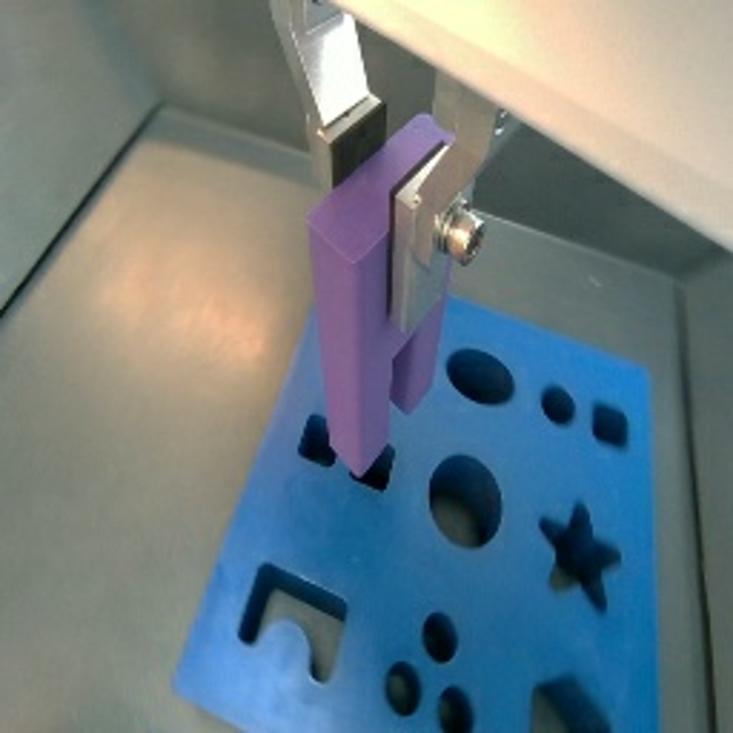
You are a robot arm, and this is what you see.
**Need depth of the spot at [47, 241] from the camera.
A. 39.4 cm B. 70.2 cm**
A. 39.4 cm

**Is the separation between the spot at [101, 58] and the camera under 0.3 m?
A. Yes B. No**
B. No

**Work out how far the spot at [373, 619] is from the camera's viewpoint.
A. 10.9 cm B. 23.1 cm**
B. 23.1 cm

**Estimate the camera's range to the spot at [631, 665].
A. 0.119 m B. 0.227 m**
B. 0.227 m

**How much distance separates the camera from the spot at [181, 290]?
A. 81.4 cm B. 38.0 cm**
B. 38.0 cm

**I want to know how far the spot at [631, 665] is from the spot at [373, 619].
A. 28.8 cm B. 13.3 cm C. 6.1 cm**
B. 13.3 cm

